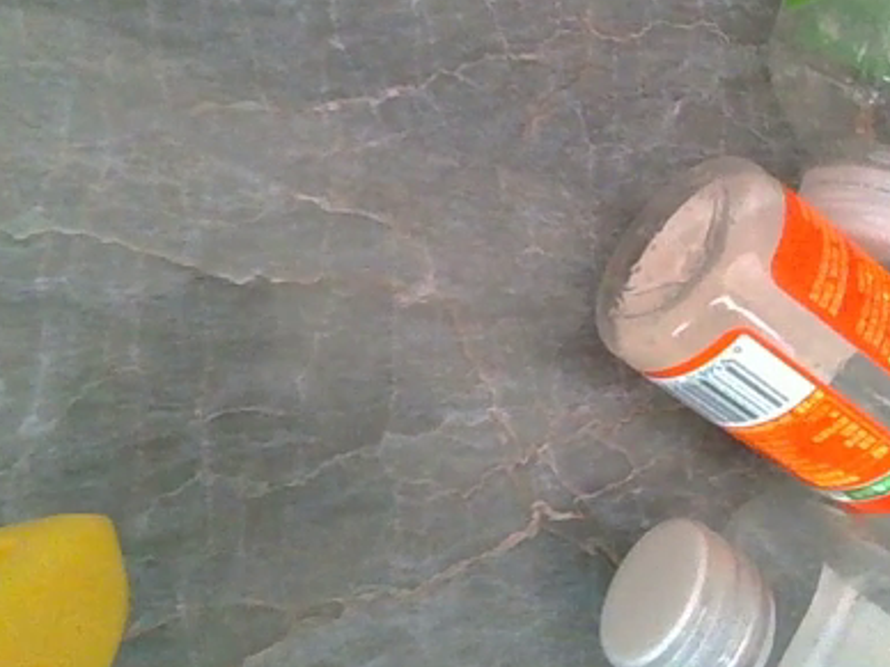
* **the white cap seen at <686, 626> offset left or right of the fingertips:** right: 1.1 in
* **gripper-frame up/down to the white cap seen at <686, 626>:** down: 4.0 in
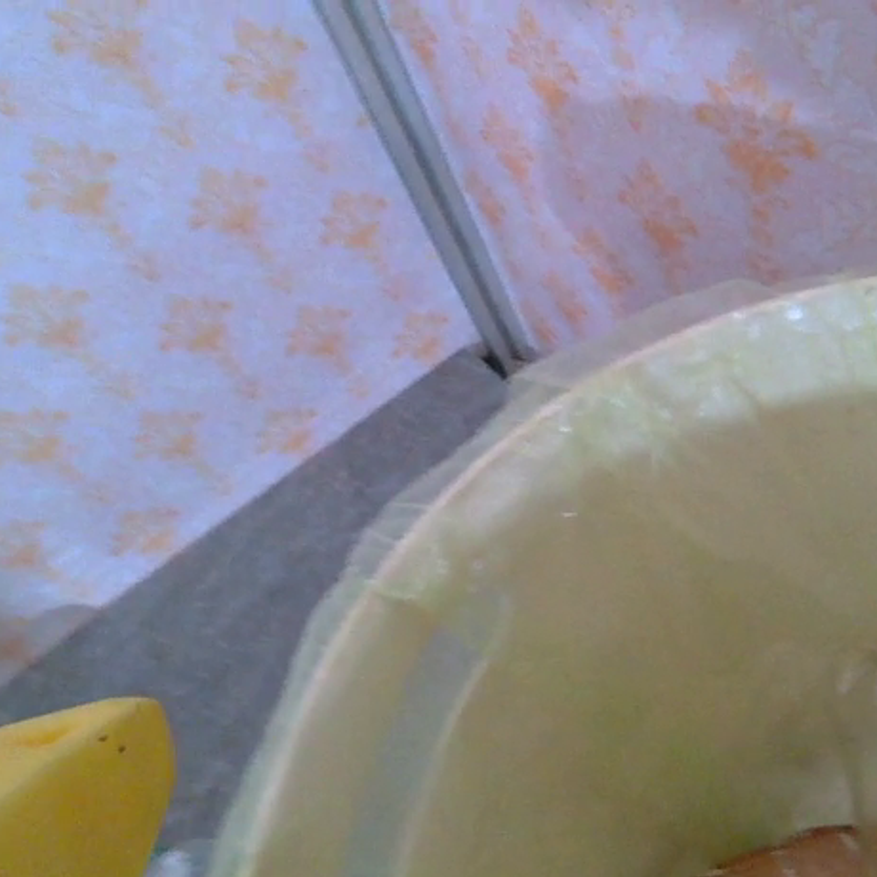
* **the bin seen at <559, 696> offset left or right of the fingertips:** right: 0.2 in
